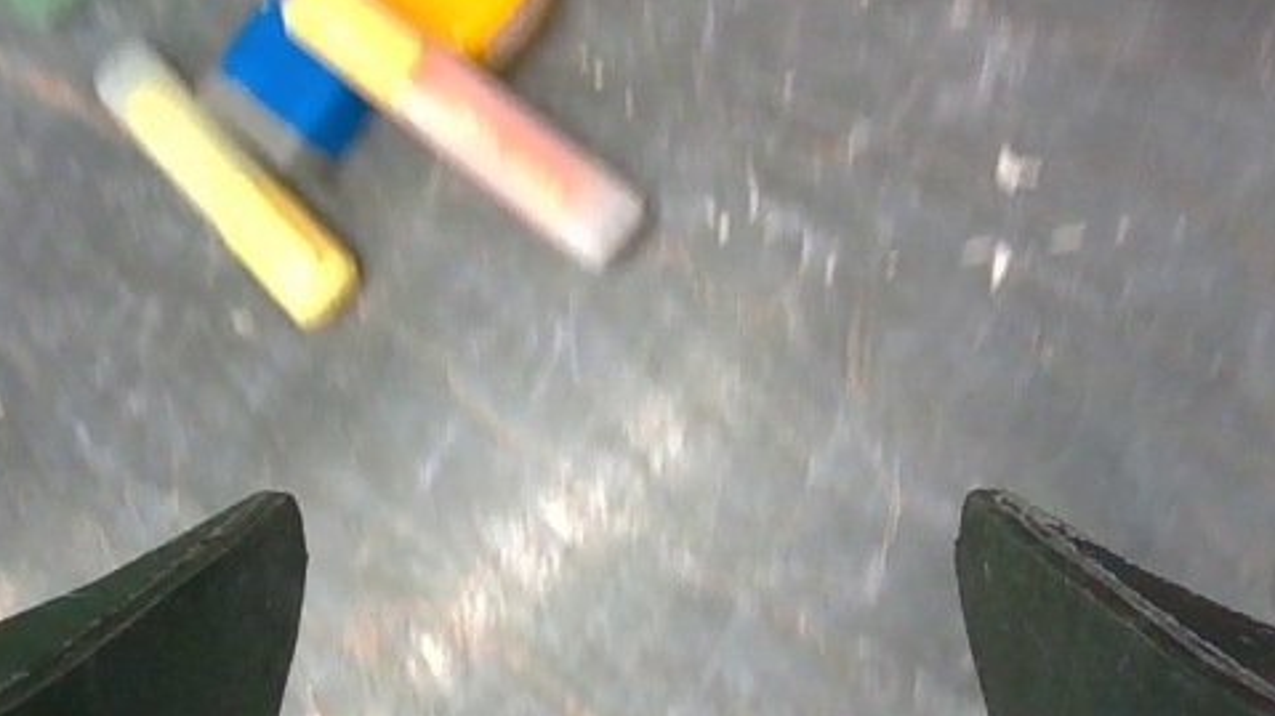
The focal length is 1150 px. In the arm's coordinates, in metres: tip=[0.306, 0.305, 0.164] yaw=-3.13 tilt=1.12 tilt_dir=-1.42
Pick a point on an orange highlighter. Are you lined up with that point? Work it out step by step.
Orange highlighter: pixel (437, 97)
Spot straight below the gripper: (794, 570)
Gap right in the picture ≈ -0.090 m
Gap up in the picture ≈ 0.127 m
Picture right, in the arm's axes = (cos(yaw), sin(yaw)) = (cos(-3.13), sin(-3.13)) = (-1.000, -0.012)
Picture up, in the arm's axes = (-sin(yaw), cos(yaw)) = (0.012, -1.000)
Move = gap right × picture right + gap up × picture up = -0.090 × (-1.000, -0.012) + 0.127 × (0.012, -1.000) = (0.092, -0.126) m
New position = tip + move = (0.306, 0.305) + (0.092, -0.126) = (0.398, 0.179) m
Distance to move = √(0.092² + (-0.126)²) = 0.156 m
Lined up (within 0.02 m)? 0.156 ≥ 0.02, so no
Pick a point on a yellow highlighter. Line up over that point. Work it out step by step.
Yellow highlighter: pixel (259, 216)
Spot straight below the gripper: (794, 570)
Gap right in the picture ≈ -0.151 m
Gap up in the picture ≈ 0.103 m
Picture right, in the arm's axes = (cos(yaw), sin(yaw)) = (cos(-3.13), sin(-3.13)) = (-1.000, -0.012)
Picture up, in the arm's axes = (-sin(yaw), cos(yaw)) = (0.012, -1.000)
Move = gap right × picture right + gap up × picture up = -0.151 × (-1.000, -0.012) + 0.103 × (0.012, -1.000) = (0.152, -0.101) m
New position = tip + move = (0.306, 0.305) + (0.152, -0.101) = (0.458, 0.204) m
Distance to move = √(0.152² + (-0.101)²) = 0.182 m
Lined up to begin with (within 0.02 m)? 0.182 ≥ 0.02, so no
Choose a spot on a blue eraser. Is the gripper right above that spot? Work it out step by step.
Blue eraser: pixel (267, 65)
Spot straight below the gripper: (794, 570)
Gap right in the picture ≈ -0.147 m
Gap up in the picture ≈ 0.147 m
Picture right, in the arm's axes = (cos(yaw), sin(yaw)) = (cos(-3.13), sin(-3.13)) = (-1.000, -0.012)
Picture up, in the arm's axes = (-sin(yaw), cos(yaw)) = (0.012, -1.000)
Move = gap right × picture right + gap up × picture up = -0.147 × (-1.000, -0.012) + 0.147 × (0.012, -1.000) = (0.149, -0.145) m
New position = tip + move = (0.306, 0.305) + (0.149, -0.145) = (0.455, 0.160) m
Distance to move = √(0.149² + (-0.145)²) = 0.208 m
Lined up (within 0.02 m)? 0.208 ≥ 0.02, so no
